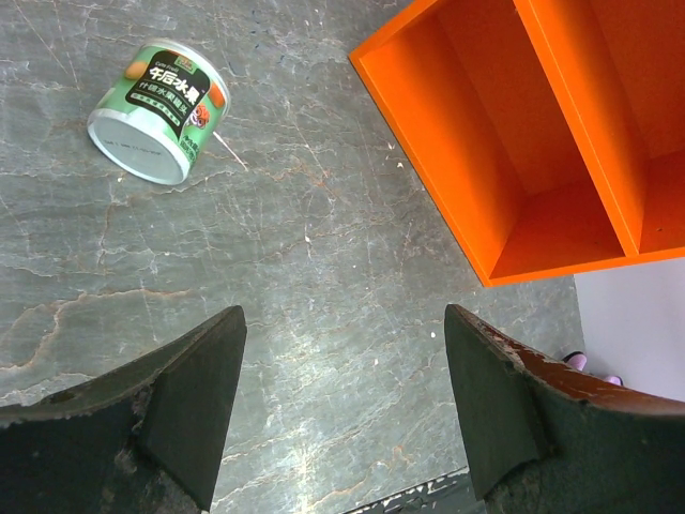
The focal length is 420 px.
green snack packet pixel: Green snack packet not found.
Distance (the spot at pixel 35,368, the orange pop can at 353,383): No orange pop can in view.
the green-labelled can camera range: 24.4 cm.
